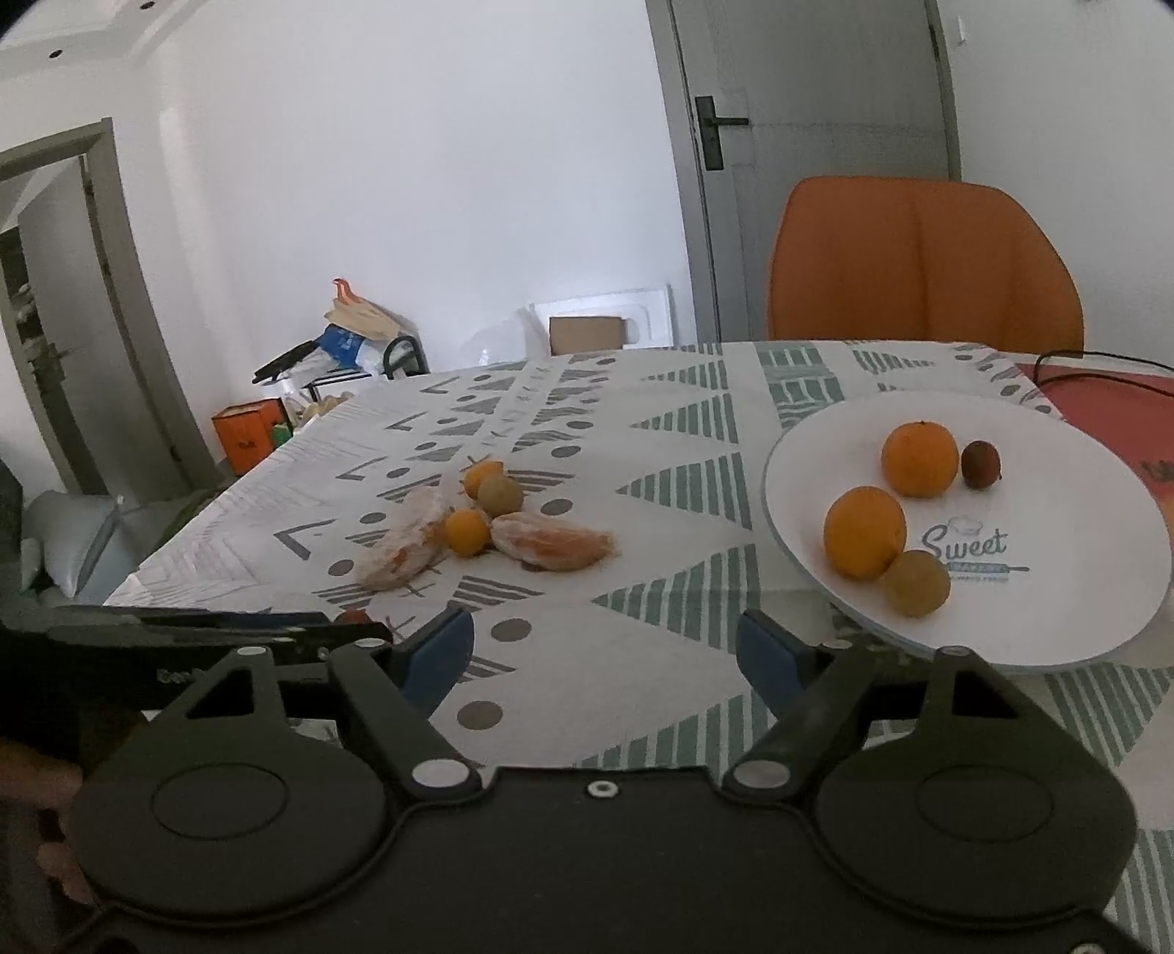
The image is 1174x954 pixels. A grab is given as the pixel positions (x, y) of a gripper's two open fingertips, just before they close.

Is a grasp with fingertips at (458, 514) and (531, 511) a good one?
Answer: No

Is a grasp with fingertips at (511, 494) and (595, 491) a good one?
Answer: No

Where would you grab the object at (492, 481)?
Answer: [[474, 498], [530, 497]]

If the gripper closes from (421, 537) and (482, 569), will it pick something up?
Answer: No

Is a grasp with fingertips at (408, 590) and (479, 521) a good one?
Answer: Yes

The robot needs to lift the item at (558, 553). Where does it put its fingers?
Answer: [[375, 595], [453, 497]]

